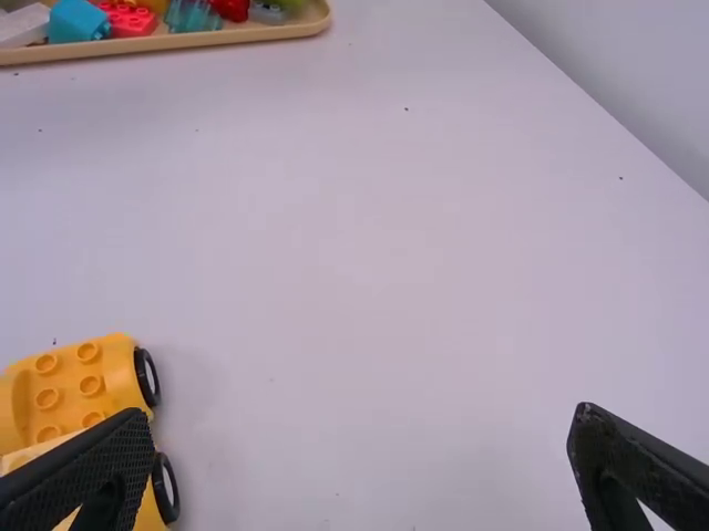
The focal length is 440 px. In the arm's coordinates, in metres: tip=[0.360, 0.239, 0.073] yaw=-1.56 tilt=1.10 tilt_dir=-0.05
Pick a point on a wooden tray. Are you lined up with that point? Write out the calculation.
Wooden tray: at (314, 21)
Going straight down, the gripper lands at: (330, 508)
Offset right in the picture ≈ -0.031 m
Offset up in the picture ≈ 0.404 m
Picture right, in the arm's axes = (cos(yaw), sin(yaw)) = (cos(-1.56), sin(-1.56)) = (0.011, -1.000)
Picture up, in the arm's axes = (-sin(yaw), cos(yaw)) = (1.000, 0.011)
Move = offset right × picture right + offset up × picture up = -0.031 × (0.011, -1.000) + 0.404 × (1.000, 0.011) = (0.404, 0.035) m
New position = tip + move = (0.360, 0.239) + (0.404, 0.035) = (0.764, 0.274) m
Distance to move = √(0.404² + 0.035²) = 0.406 m
Lined up (within 0.02 m)? 0.406 ≥ 0.02, so no
